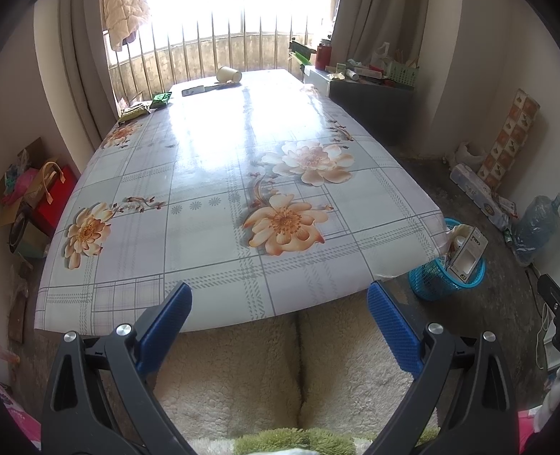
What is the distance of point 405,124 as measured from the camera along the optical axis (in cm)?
109.4

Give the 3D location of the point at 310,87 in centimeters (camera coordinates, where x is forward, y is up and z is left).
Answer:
(54.6, 40.9, -8.9)

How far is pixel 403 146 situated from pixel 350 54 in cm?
69.6

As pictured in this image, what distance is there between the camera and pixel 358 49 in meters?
0.944

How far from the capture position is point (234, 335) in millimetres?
199

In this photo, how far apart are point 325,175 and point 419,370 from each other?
0.269 m

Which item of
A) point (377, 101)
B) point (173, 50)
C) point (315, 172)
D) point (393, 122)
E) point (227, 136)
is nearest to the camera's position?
point (315, 172)

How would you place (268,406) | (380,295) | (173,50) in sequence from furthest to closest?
1. (173,50)
2. (268,406)
3. (380,295)

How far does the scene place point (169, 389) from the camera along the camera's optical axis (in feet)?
0.499

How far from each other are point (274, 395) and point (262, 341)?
6.4cm

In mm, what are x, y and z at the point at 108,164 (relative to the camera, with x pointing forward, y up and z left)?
(319, 121, 334)

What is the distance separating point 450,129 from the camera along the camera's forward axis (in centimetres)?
100.3

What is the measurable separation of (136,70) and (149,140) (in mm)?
2175

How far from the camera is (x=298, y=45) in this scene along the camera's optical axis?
1.299 m

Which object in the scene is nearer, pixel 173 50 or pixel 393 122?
pixel 393 122

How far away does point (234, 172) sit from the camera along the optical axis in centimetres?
29.4

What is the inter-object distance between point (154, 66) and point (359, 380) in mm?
2604

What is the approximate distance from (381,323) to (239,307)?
0.128 meters

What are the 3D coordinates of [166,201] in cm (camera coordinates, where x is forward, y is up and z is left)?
(26.0, 3.3, 14.9)

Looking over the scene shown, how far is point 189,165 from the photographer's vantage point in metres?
0.306

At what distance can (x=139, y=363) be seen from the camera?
0.052 m

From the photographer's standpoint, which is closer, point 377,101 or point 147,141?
point 147,141

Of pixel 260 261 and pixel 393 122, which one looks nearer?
pixel 260 261
